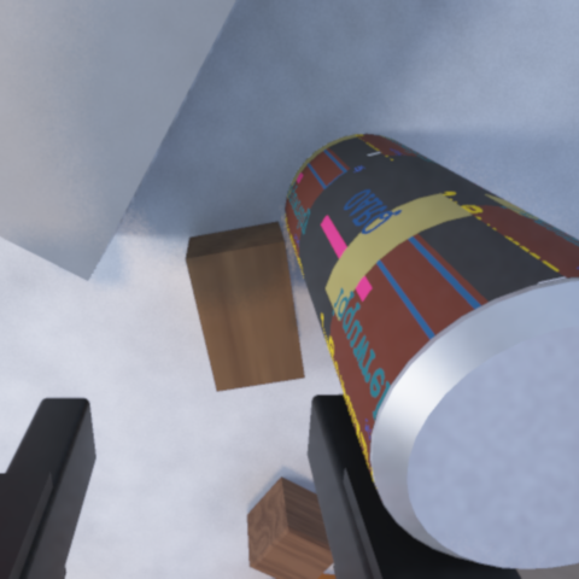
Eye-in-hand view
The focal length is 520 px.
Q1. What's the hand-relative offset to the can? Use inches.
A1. right by 1.4 / up by 2.3 / back by 2.4

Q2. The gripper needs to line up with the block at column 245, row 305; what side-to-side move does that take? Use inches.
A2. right by 0.6

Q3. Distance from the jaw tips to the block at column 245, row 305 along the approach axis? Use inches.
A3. 2.0

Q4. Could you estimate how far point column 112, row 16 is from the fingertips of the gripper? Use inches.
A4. 4.3

